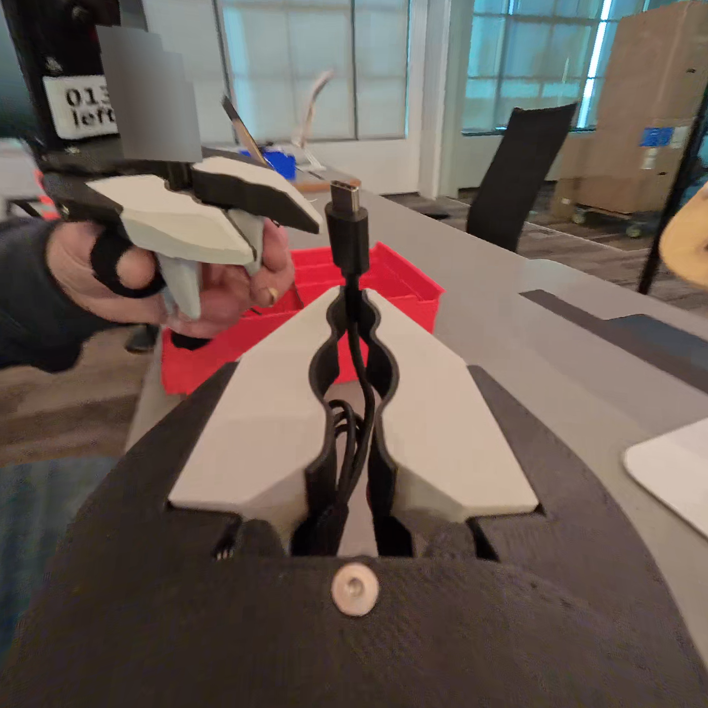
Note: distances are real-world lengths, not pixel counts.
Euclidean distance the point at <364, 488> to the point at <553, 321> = 40.1 cm
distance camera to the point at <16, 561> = 28.9 cm
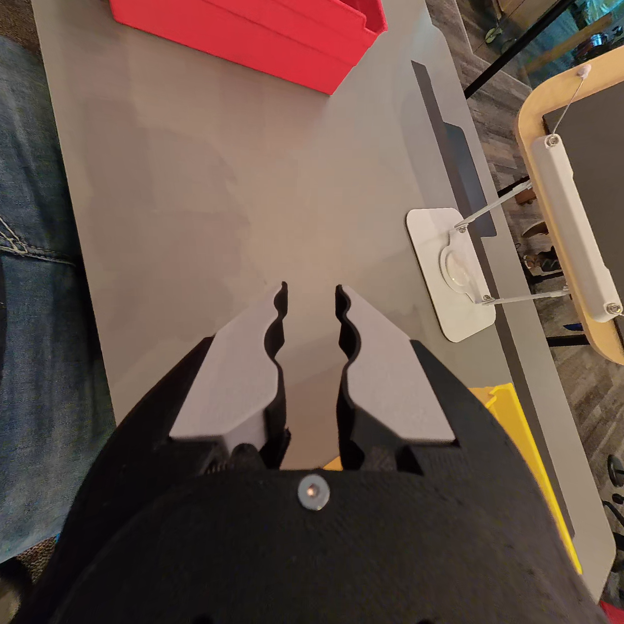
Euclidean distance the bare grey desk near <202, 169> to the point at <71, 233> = 14.1 cm
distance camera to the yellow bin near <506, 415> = 29.9 cm
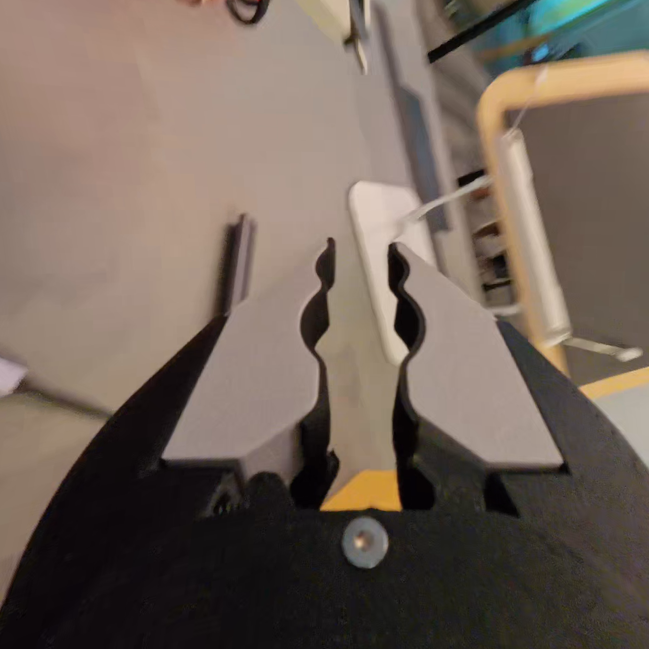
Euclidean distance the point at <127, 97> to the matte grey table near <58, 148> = 6.3 cm
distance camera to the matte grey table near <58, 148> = 22.5 cm
